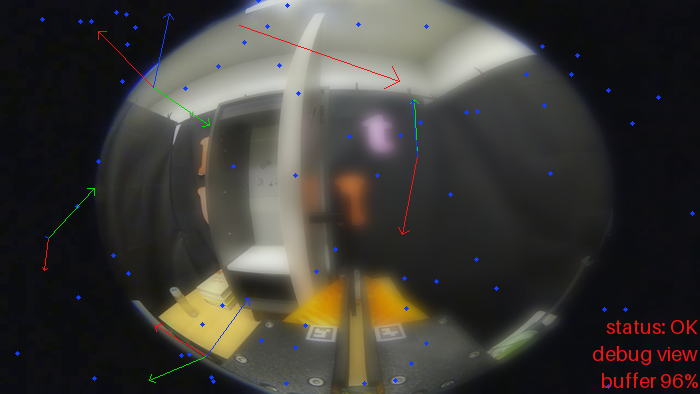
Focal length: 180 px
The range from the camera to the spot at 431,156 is 99 centimeters.
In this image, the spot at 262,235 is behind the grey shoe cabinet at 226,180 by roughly 17 centimeters.
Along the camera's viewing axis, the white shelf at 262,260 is 50 centimeters out.
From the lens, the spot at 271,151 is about 62 centimeters away.
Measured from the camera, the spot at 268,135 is 61 centimeters away.
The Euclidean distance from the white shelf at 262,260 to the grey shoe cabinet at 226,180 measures 33 centimeters.
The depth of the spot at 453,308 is 88 centimeters.
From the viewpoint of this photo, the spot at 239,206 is 56 centimeters away.
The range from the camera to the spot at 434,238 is 104 centimeters.
